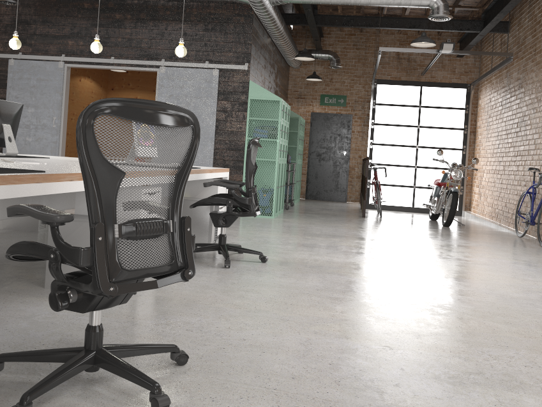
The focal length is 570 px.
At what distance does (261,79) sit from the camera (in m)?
9.66

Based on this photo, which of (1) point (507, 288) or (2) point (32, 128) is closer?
(1) point (507, 288)

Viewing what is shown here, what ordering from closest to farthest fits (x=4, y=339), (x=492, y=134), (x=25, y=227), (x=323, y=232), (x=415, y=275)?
(x=4, y=339)
(x=415, y=275)
(x=25, y=227)
(x=323, y=232)
(x=492, y=134)

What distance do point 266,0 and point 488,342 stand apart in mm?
6073

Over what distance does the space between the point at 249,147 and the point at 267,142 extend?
4380 mm

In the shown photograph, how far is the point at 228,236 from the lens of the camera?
21.3 feet

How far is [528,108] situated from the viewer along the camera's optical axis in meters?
8.99

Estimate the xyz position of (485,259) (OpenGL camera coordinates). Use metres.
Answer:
(2.28, -0.59, -6.02)

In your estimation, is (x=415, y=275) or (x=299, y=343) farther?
(x=415, y=275)

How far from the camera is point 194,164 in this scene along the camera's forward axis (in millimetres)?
8782

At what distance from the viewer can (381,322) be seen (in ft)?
11.0

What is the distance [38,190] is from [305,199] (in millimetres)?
11267

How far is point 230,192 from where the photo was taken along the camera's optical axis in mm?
8757

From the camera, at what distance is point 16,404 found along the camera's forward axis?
6.25 feet

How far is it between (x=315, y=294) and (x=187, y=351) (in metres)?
1.45

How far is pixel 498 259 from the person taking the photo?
608cm

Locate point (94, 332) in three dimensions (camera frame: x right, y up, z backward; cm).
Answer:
(-67, -49, -221)

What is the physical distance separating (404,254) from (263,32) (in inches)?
203

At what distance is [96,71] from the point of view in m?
13.5

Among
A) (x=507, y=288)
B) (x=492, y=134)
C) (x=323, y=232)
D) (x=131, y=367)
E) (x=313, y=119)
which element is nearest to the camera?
(x=131, y=367)

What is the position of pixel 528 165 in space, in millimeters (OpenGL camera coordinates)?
(4083, 605, -8842)

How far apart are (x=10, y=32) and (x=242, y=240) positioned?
5.81 meters
